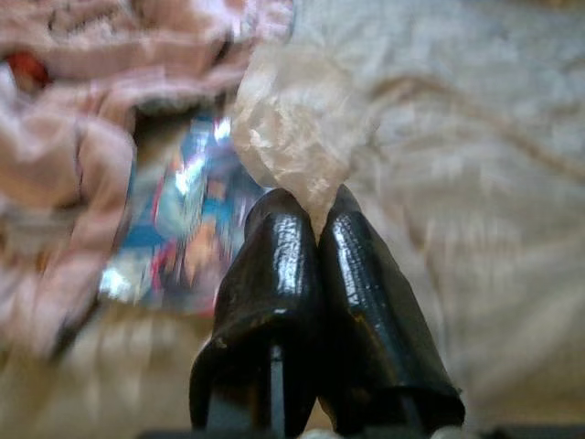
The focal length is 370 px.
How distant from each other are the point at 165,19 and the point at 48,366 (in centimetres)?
49.9

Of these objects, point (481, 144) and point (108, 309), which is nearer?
point (108, 309)

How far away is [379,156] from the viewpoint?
0.366 metres

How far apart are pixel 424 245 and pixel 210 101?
0.915 ft

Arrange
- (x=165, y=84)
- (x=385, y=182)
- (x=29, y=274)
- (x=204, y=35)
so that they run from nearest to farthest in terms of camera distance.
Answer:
(x=29, y=274), (x=385, y=182), (x=165, y=84), (x=204, y=35)

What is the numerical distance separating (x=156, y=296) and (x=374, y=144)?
25.6 centimetres

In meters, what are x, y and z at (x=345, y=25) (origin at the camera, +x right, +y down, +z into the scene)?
(0.090, -0.327, 0.623)

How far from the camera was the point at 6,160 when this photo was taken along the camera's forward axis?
0.891 ft

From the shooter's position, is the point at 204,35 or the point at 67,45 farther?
the point at 204,35

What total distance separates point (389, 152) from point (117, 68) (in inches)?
12.82

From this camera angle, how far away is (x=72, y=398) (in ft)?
0.682

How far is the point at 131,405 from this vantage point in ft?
0.680

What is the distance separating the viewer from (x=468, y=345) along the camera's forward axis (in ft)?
0.763

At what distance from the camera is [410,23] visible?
2.030ft

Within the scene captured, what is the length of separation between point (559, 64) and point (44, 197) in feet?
2.029

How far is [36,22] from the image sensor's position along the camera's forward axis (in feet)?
1.688

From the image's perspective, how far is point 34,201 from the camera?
0.880 ft

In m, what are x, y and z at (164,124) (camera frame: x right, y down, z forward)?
(-0.131, -0.095, 0.378)

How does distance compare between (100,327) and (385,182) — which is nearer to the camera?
(100,327)

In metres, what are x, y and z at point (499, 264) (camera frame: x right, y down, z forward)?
(0.151, 0.034, 0.267)

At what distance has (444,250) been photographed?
279 millimetres

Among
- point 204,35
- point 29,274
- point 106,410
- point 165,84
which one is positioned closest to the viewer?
point 106,410

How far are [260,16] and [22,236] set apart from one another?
50.2 cm
